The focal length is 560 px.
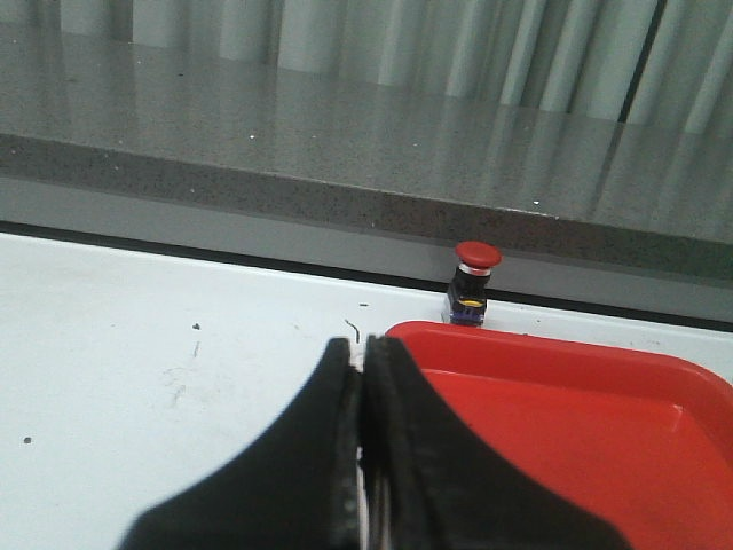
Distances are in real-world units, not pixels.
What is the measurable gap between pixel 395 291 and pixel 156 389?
245 mm

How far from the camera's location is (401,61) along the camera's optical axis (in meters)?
1.11

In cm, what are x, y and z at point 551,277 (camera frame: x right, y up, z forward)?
(18.1, -2.8, 55.4)

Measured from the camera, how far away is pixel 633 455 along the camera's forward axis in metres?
0.38

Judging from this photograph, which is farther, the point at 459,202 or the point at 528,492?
the point at 459,202

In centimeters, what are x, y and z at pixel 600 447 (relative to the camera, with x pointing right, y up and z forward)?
(15.6, -13.3, 37.9)

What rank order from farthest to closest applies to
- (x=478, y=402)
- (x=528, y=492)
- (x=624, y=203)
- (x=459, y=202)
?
(x=624, y=203), (x=459, y=202), (x=478, y=402), (x=528, y=492)

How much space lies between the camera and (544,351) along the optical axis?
1.405ft

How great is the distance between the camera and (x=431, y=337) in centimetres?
42.7

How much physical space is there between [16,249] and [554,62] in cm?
100.8

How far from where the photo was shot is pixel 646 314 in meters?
0.57

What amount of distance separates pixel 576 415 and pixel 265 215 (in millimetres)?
314

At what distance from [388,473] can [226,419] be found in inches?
11.67

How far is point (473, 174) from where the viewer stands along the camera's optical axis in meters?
0.61

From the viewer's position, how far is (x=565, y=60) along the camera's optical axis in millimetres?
1126

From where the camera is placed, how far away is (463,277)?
47.1cm

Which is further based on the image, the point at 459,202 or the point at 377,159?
the point at 377,159

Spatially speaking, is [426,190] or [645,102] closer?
[426,190]

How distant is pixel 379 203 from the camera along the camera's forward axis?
517 mm

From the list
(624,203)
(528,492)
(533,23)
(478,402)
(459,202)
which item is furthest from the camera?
(533,23)

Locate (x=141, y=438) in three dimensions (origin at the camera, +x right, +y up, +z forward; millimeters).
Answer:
(-132, -111, 332)

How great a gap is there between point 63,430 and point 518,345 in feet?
1.01

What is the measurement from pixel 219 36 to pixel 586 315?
2.875 ft
